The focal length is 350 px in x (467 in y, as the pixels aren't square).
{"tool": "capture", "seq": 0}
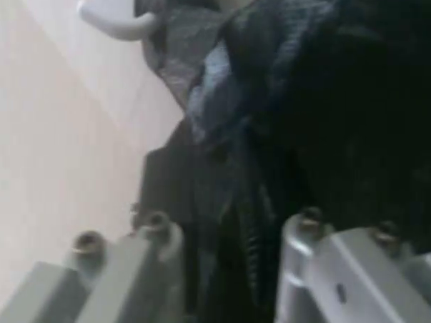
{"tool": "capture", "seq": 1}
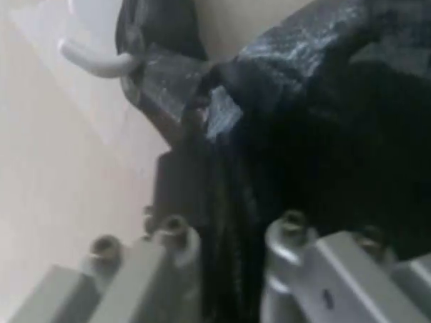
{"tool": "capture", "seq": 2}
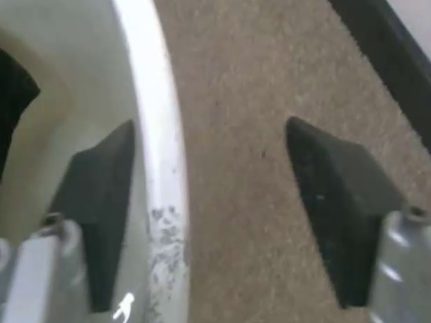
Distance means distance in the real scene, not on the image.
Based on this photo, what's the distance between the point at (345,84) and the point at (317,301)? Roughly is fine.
17 centimetres
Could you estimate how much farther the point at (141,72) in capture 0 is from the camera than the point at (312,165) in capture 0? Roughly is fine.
7 centimetres
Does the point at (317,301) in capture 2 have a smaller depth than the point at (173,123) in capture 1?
No
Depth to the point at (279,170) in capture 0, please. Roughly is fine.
11 centimetres
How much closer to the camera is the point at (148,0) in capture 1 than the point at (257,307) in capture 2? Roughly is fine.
23 centimetres
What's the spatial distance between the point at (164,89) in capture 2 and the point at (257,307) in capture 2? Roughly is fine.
28 centimetres
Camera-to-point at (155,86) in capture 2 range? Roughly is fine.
10 centimetres
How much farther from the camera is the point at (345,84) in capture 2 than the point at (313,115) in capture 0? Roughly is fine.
28 centimetres
